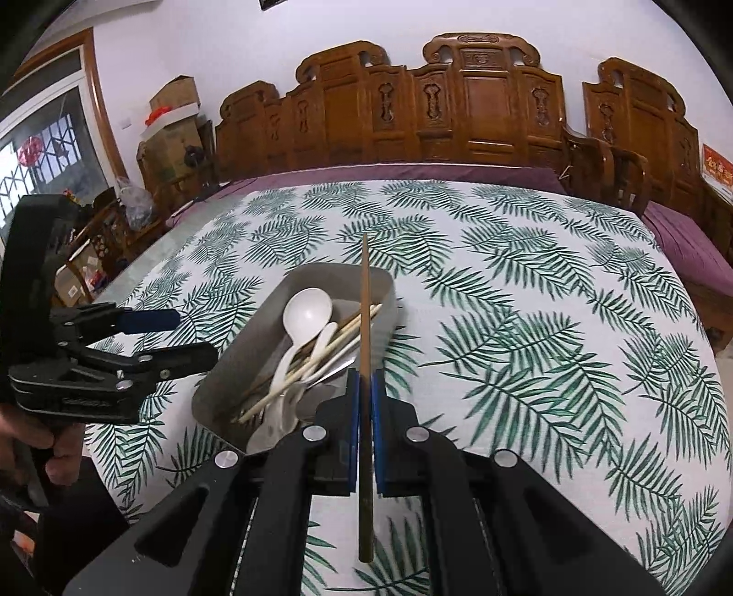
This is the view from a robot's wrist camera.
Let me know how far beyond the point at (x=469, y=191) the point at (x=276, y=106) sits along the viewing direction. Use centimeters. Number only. 75.3
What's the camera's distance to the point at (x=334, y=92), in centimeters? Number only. 112.6
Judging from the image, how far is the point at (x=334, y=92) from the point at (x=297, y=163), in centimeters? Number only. 47.1
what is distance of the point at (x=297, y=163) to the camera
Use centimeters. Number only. 142.8
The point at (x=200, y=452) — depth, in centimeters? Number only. 21.5
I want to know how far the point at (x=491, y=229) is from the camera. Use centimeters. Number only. 40.8
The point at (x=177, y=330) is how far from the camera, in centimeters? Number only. 36.3
